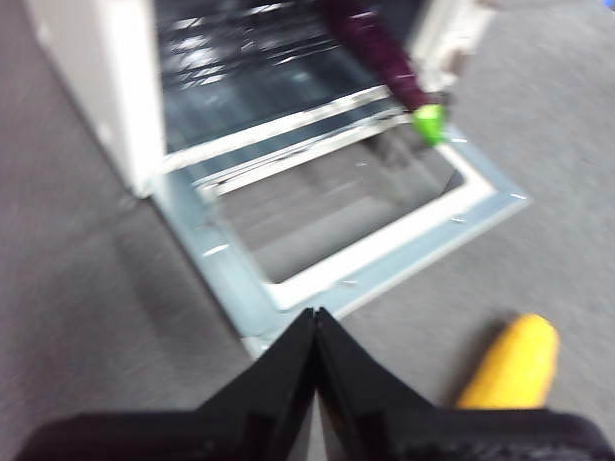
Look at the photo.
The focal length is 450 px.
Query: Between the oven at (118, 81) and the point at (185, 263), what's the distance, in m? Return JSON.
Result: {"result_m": 0.152}
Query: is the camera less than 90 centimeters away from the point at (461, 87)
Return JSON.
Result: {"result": true}
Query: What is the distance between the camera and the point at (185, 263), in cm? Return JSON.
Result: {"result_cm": 36.3}
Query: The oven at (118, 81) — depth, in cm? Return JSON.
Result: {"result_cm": 25.9}
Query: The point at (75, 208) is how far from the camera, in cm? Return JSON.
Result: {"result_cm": 37.0}
